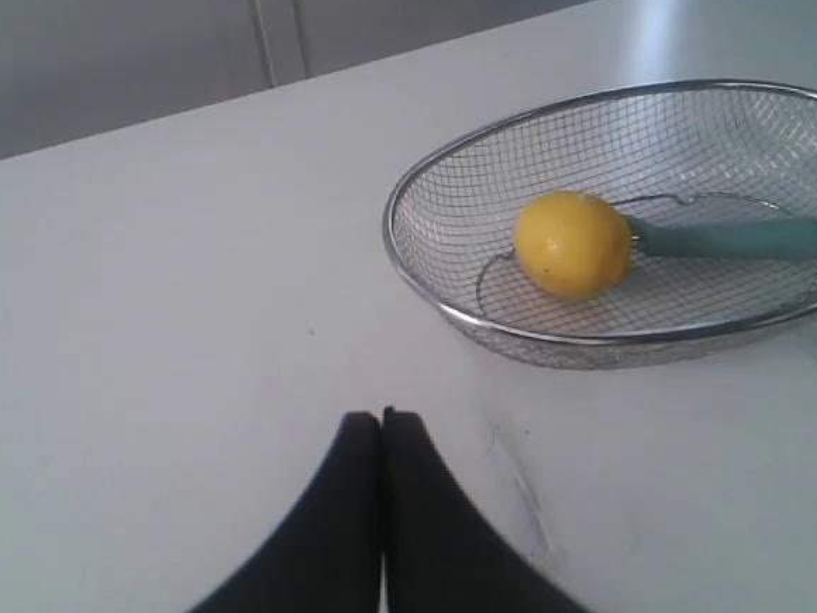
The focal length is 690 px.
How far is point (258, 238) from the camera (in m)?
0.480
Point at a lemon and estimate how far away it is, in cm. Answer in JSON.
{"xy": [571, 245], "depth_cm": 36.1}
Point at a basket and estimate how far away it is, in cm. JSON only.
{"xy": [409, 196], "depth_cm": 40.5}
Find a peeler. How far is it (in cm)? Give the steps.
Location: (726, 237)
Opposite edges: (725, 221), (725, 258)
Size in the image = 258 - 221 = 37 px
True size ≈ 2.1 cm
Distance from the camera = focal length · true size / size in the image = 690 · 2.1 / 37 = 39.2 cm
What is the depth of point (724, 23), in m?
0.709
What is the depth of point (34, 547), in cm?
30.6
